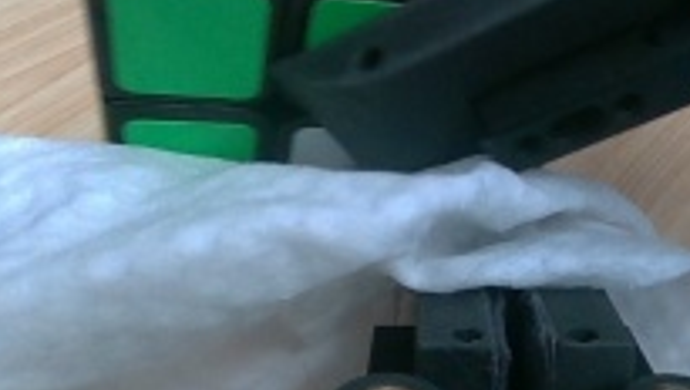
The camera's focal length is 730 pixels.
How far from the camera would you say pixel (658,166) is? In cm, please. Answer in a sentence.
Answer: The depth is 20.8cm.
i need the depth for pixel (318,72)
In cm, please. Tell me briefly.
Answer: 7.2cm, roughly.
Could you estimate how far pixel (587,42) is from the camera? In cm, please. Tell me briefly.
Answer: Roughly 6.6cm from the viewpoint.
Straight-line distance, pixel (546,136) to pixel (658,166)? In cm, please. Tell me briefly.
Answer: Just about 15.5cm.
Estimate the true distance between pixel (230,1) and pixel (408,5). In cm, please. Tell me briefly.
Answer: Around 1.7cm, point to point.
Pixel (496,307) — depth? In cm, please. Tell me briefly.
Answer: About 8.3cm from the camera.
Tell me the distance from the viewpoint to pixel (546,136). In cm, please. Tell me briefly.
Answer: Approximately 7.1cm.
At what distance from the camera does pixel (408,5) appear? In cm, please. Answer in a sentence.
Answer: Pixel (408,5) sits about 7.0cm away.
